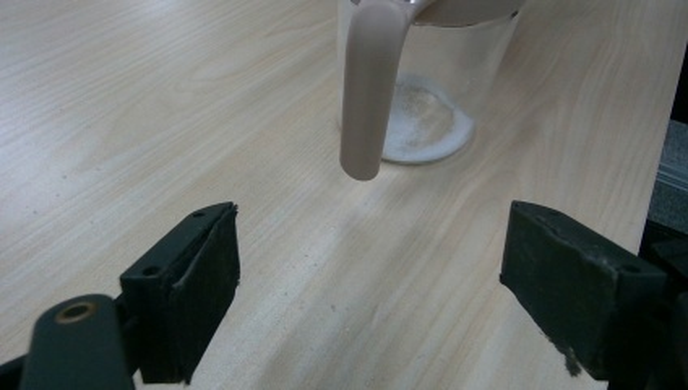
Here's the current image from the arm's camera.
Tell me how far into the scene the jug at (x=430, y=73) sits, measured from the camera. Reply in plain English.
Answer:
The camera is 146 millimetres from the jug at (x=430, y=73).
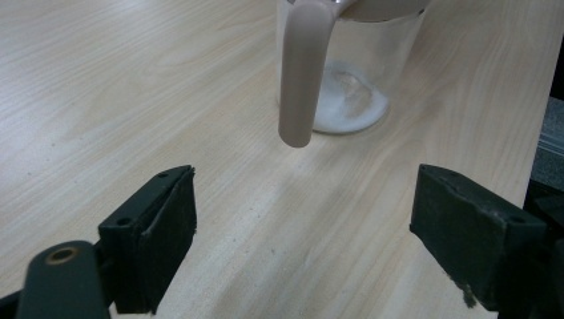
Tell me how far into the scene the beige handle at (x=302, y=73) sits, measured from the camera. Reply in plain English.
Answer:
The camera is 118 millimetres from the beige handle at (x=302, y=73).
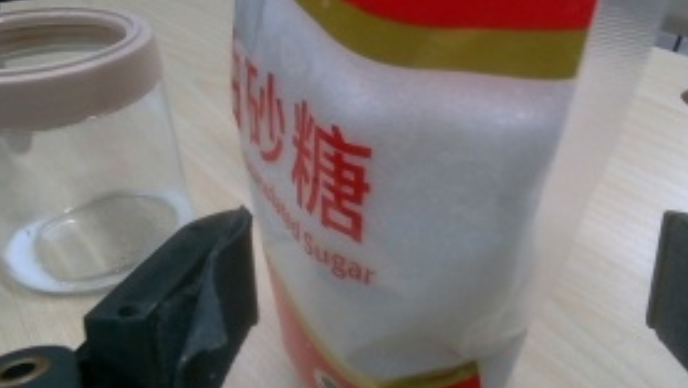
Tell me how far into the scene the spot at pixel (x=424, y=21) sits, measured from the camera. Reply in plain English.
Answer:
The camera is 77 millimetres from the spot at pixel (x=424, y=21).
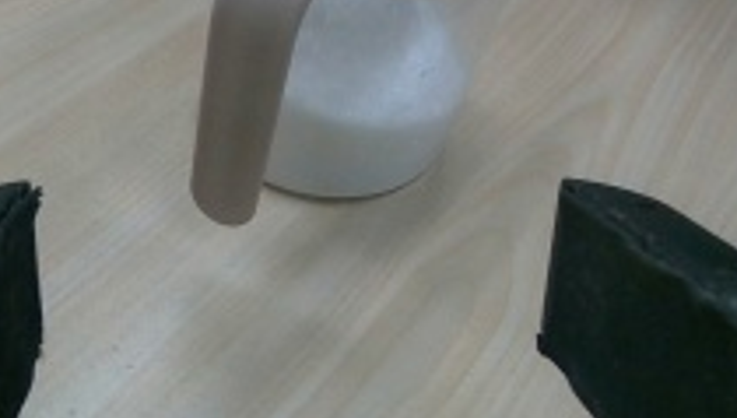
Tell me how far into the scene the spot at pixel (x=96, y=314) sits, measured from the camera. Reply in plain English.
Answer:
The camera is 186 millimetres from the spot at pixel (x=96, y=314).
